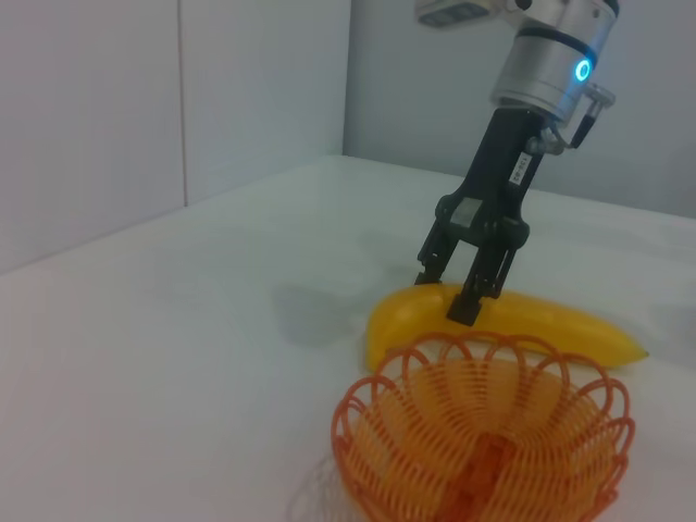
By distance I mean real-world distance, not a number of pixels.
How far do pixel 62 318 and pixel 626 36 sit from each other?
0.766 metres

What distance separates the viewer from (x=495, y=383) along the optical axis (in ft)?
1.271

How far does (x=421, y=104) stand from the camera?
1.014 m

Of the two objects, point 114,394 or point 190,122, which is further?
point 190,122

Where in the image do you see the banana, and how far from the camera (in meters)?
[556,320], 0.462 meters

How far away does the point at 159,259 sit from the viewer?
1.938 feet

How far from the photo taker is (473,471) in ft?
1.093

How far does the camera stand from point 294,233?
0.683 meters

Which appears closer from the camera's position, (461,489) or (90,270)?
(461,489)

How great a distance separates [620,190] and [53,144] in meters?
0.731

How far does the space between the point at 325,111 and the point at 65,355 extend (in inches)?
25.98

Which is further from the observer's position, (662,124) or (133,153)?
(662,124)

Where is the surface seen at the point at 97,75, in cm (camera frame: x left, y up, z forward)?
(21.2, 16.5, 58.3)

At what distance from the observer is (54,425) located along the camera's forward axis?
14.29 inches

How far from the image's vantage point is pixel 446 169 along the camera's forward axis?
102.7cm

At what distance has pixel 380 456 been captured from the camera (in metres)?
0.324

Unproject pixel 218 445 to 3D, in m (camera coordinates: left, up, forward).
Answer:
(0.065, -0.097, 0.355)

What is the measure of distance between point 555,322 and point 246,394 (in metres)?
0.217
